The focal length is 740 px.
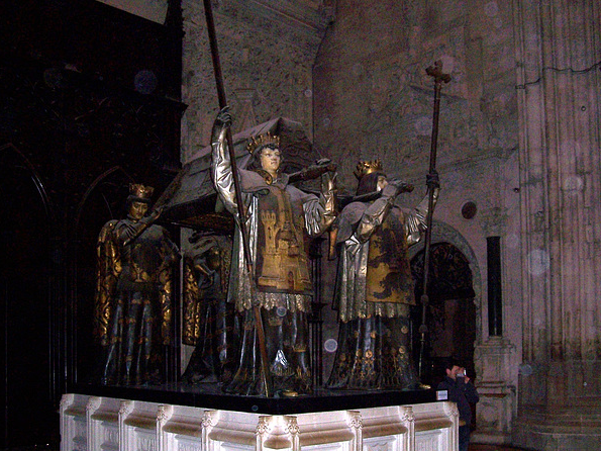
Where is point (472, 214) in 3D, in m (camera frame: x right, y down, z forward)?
(2.41, -0.15, 10.34)

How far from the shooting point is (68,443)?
6.62 metres

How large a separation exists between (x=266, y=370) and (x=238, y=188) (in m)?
1.27

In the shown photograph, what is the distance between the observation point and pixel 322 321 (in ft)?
39.1

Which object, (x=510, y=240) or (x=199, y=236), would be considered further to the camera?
(x=510, y=240)

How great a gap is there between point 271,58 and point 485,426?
23.2ft

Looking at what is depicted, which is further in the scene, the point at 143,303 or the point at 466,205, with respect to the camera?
the point at 466,205

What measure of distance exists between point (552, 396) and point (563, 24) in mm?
4739

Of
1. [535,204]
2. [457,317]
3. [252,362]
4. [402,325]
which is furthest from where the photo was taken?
[457,317]

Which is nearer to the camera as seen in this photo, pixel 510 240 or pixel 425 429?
pixel 425 429

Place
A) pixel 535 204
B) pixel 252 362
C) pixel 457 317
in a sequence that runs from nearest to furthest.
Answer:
pixel 252 362
pixel 535 204
pixel 457 317

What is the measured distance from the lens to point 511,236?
9.91 metres

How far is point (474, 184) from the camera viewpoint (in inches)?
408

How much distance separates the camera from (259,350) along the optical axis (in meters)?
5.16

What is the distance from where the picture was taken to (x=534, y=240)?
31.2 ft

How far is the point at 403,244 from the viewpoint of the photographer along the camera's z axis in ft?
20.9

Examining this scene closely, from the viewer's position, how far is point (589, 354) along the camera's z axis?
8920 mm

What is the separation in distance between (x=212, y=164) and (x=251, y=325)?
119 centimetres

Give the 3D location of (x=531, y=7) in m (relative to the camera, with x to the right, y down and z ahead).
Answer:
(3.10, -2.91, 9.87)

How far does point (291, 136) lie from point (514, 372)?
4.90 m

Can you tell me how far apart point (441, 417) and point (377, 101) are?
7347 mm

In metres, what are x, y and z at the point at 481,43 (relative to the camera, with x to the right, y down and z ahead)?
(2.62, -2.63, 10.67)

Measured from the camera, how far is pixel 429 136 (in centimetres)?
1104
